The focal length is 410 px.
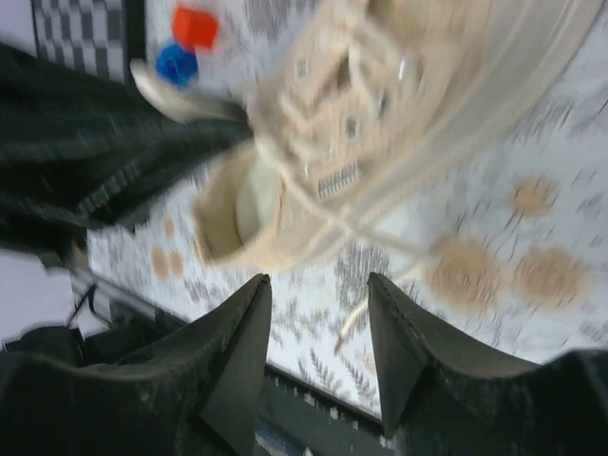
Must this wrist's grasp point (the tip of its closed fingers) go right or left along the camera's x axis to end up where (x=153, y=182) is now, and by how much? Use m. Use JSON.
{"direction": "left", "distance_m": 0.073}

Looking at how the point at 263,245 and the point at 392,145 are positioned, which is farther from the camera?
the point at 263,245

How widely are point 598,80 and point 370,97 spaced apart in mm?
91

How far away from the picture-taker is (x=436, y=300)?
227 mm

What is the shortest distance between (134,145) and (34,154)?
3.4cm

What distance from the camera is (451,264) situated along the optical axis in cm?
21.6

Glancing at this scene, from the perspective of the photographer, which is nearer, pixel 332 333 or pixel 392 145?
pixel 392 145

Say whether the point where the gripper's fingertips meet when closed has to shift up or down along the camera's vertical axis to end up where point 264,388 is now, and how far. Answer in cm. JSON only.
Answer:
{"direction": "down", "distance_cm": 12.1}

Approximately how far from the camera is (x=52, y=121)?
0.466 feet

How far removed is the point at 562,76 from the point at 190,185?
0.318m

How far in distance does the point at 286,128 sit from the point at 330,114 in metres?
0.025

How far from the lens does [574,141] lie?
16.7 cm

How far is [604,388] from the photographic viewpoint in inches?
1.20

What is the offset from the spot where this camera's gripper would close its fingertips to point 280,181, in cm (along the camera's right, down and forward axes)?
(-1.6, -4.2, 4.9)

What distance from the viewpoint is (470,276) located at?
0.210m

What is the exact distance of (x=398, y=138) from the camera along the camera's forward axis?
0.547ft

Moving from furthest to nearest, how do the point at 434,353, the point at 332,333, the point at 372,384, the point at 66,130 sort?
the point at 332,333 > the point at 372,384 > the point at 66,130 > the point at 434,353

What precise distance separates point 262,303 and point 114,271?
52.4 cm

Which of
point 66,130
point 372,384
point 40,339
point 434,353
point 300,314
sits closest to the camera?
point 434,353

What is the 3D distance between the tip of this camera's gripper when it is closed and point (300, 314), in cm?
17.0

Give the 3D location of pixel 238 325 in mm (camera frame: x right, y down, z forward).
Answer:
(-15, 23, 97)

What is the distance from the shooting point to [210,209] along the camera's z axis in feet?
0.762

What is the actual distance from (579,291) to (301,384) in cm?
21.7

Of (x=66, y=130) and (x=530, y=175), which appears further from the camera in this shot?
(x=530, y=175)

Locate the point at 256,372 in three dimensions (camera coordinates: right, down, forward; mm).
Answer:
(-14, 42, 119)

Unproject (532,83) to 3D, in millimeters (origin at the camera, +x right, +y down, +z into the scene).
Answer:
(100, -63, 175)

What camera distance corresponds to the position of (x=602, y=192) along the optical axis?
163 mm
